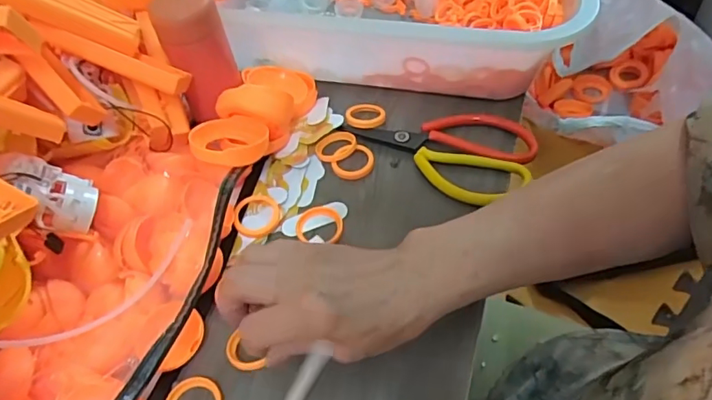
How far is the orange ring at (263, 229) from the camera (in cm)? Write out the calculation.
Edges: (234, 216), (282, 216)
Real size: about 3.7 cm
Apparent size = 282 - 234 = 48 px
Focal length: about 510 px
Distance = focal length * real size / apparent size = 510 * 3.7 / 48 = 39.3 cm
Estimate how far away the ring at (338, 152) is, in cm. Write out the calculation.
Edges: (315, 146), (356, 146)
Real size: about 3.5 cm
Apparent size = 356 - 315 = 41 px
Distance = focal length * real size / apparent size = 510 * 3.5 / 41 = 43.5 cm
